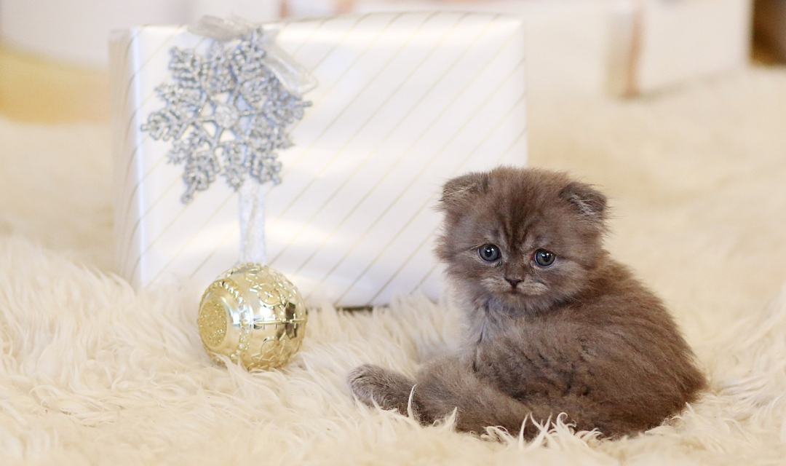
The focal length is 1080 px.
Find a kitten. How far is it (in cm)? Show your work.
Location: (541, 318)
Endpoints: (440, 208), (660, 422)
Apparent size = √((660 - 440)² + (422 - 208)²) = 307 px
Actual size ≈ 19.5 cm
Distance from the camera = focal length · actual size / apparent size = 1080 · 19.5 / 307 = 68.6 cm
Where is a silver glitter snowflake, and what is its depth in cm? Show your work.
Location: (225, 115)
Endpoints: (190, 201), (236, 41)
Apparent size = √((236 - 190)² + (201 - 41)²) = 166 px
Actual size ≈ 13.1 cm
Distance from the camera = focal length · actual size / apparent size = 1080 · 13.1 / 166 = 85.2 cm
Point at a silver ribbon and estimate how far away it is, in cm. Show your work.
Location: (294, 87)
Endpoints: (256, 25), (258, 263)
Apparent size = √((258 - 256)² + (263 - 25)²) = 238 px
Actual size ≈ 18.6 cm
Distance from the camera = focal length · actual size / apparent size = 1080 · 18.6 / 238 = 84.4 cm
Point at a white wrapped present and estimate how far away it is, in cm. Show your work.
Location: (334, 157)
Endpoints: (117, 217), (522, 95)
Apparent size = √((522 - 117)² + (217 - 95)²) = 423 px
Actual size ≈ 34.1 cm
Distance from the camera = focal length · actual size / apparent size = 1080 · 34.1 / 423 = 87.1 cm
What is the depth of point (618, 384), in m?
0.658
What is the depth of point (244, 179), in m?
0.860
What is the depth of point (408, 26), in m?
0.869
